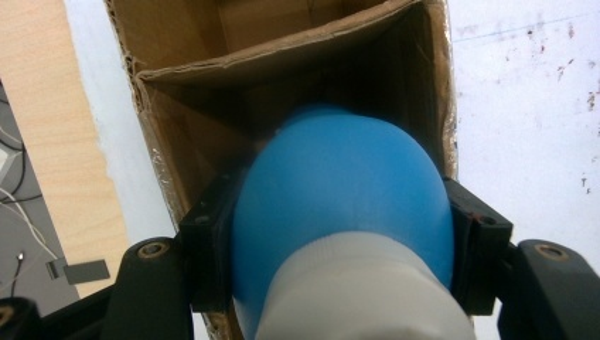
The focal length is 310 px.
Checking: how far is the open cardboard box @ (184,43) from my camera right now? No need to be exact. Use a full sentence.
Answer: Along the camera's viewing axis, the open cardboard box @ (184,43) is 15 centimeters out.
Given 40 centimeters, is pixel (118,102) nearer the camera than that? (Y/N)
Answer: Y
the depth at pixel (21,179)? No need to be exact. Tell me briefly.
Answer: The z-distance from the camera to pixel (21,179) is 101 centimeters.
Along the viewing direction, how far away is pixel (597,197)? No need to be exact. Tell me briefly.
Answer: Pixel (597,197) appears at a camera distance of 27 centimeters.
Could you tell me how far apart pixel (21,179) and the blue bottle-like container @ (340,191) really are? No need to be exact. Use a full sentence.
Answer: Measured point to point, pixel (21,179) and the blue bottle-like container @ (340,191) are 133 centimeters apart.
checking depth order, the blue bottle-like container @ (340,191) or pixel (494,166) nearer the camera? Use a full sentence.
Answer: From the camera's viewpoint, the closer of the blue bottle-like container @ (340,191) and pixel (494,166) is the blue bottle-like container @ (340,191).
